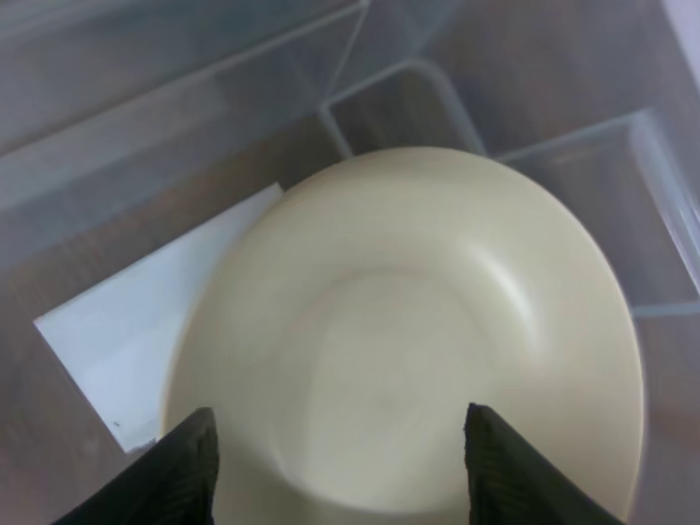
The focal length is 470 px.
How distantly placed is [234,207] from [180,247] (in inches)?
1.28

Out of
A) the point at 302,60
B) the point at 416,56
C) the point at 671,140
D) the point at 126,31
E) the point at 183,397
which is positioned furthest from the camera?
the point at 416,56

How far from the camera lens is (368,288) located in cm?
22.5

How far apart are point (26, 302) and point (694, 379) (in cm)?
31.8

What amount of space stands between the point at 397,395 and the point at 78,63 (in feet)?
0.713

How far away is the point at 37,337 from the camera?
0.201 m

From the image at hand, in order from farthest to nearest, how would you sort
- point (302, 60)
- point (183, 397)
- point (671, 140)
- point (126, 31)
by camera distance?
point (302, 60), point (126, 31), point (671, 140), point (183, 397)

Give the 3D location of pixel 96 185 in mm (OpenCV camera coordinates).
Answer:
(-117, -35, 213)

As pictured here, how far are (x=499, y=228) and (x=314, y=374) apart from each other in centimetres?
10.9

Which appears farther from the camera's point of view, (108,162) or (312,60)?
(312,60)

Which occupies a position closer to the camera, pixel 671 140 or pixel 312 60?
pixel 671 140

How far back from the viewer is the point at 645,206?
0.701ft

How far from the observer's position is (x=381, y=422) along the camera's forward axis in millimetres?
224

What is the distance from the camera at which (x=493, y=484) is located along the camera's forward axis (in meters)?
0.079

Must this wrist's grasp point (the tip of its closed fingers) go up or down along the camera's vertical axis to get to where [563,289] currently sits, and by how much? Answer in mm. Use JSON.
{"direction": "up", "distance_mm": 22}

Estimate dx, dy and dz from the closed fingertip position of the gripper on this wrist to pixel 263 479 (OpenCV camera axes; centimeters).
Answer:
(-3.2, 5.5, 9.9)

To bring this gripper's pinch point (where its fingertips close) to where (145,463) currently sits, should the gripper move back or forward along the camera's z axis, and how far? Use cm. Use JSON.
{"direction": "back", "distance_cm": 2.6}

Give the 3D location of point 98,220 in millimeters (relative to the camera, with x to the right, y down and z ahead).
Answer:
(-116, -19, 212)

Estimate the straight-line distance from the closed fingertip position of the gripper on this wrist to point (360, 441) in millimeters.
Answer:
135

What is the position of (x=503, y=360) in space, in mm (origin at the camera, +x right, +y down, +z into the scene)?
(76, 49, 239)

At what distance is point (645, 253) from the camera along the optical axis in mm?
225

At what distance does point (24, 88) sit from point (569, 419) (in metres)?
0.290

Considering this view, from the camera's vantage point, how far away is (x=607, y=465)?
0.680ft

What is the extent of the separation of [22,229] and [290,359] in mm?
132

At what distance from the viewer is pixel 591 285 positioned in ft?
0.707

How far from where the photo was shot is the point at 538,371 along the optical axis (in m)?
0.230
